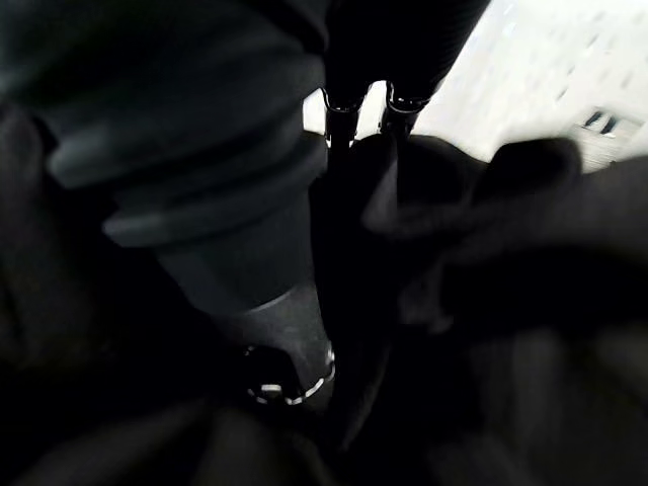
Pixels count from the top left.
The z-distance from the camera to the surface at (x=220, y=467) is 68 millimeters.
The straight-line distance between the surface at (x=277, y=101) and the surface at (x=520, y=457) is 100 millimeters.
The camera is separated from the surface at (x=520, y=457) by 75 millimeters.
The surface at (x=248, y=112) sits 65 millimeters from the camera.
